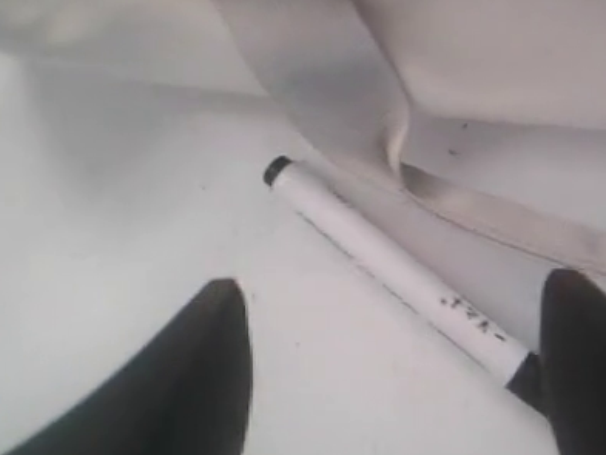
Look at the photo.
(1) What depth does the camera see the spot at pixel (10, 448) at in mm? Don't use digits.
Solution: two hundred ninety-four millimetres
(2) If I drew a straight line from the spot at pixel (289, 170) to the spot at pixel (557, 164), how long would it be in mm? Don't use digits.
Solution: ninety-two millimetres
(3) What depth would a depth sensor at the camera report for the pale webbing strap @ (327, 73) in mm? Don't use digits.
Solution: two hundred thirty-six millimetres
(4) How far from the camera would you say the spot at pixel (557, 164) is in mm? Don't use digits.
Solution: two hundred forty-four millimetres
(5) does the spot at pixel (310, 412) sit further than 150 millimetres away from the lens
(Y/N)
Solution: Y
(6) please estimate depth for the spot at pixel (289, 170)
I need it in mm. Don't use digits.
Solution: two hundred sixty-seven millimetres
